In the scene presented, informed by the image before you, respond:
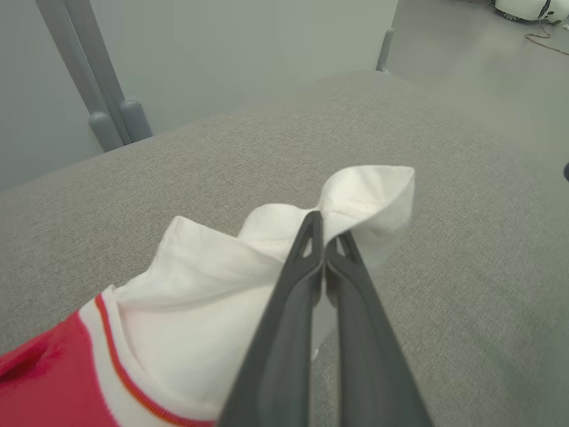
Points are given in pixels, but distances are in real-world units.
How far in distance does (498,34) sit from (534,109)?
3.829 feet

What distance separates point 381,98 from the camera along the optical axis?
1.432ft

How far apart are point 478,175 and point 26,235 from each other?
0.463m

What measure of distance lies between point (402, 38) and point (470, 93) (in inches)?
25.89

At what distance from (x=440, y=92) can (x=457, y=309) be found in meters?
1.386

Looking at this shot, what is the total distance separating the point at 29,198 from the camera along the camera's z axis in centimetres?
27.7

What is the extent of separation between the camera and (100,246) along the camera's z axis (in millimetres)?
245

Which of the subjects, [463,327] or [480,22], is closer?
[463,327]

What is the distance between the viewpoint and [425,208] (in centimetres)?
29.5

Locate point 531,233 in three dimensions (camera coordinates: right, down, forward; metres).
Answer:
(0.272, 0.022, 0.291)

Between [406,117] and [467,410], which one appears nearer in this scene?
[467,410]

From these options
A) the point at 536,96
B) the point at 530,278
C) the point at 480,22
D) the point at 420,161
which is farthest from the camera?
the point at 480,22

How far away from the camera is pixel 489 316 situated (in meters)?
0.225

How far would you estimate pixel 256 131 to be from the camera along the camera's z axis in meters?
0.359

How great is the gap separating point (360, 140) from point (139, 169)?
250 millimetres

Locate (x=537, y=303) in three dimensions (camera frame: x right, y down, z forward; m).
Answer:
(0.229, 0.083, 0.239)

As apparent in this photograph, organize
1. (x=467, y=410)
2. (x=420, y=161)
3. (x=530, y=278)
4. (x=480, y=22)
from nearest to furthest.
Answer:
(x=467, y=410), (x=530, y=278), (x=420, y=161), (x=480, y=22)

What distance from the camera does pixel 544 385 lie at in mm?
198

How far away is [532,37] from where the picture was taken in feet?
6.599

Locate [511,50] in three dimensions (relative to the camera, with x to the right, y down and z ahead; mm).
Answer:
(1548, -1116, 1765)

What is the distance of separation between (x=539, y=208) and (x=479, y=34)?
2309mm

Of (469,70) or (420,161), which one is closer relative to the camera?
(420,161)

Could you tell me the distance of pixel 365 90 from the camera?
452 mm
